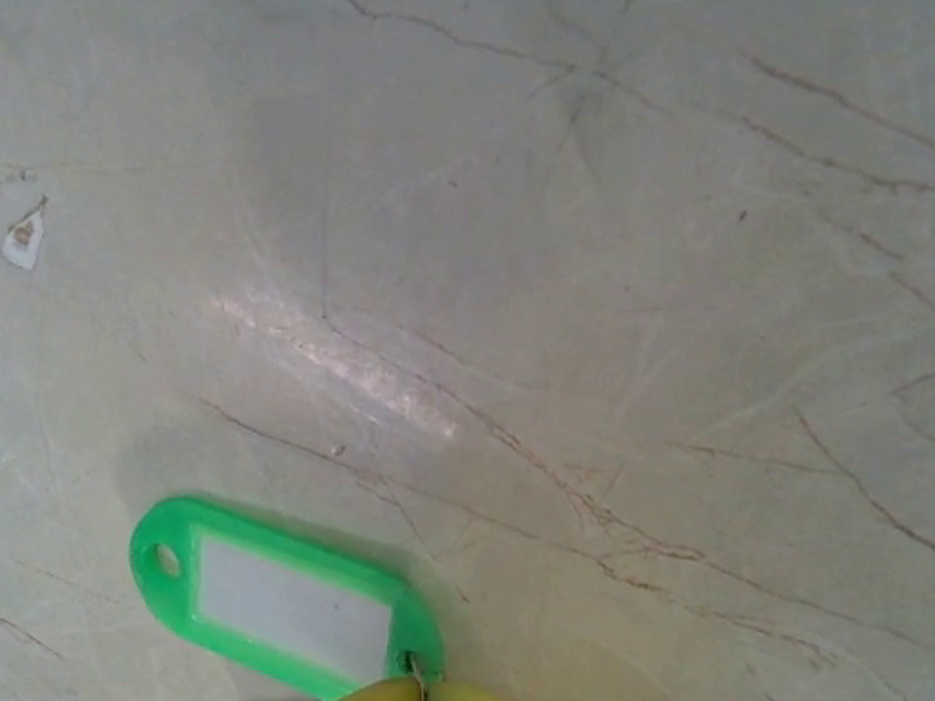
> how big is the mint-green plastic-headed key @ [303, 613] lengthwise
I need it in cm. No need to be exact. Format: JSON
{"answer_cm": 5}
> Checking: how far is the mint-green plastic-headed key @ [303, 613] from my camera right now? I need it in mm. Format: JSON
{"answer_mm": 101}
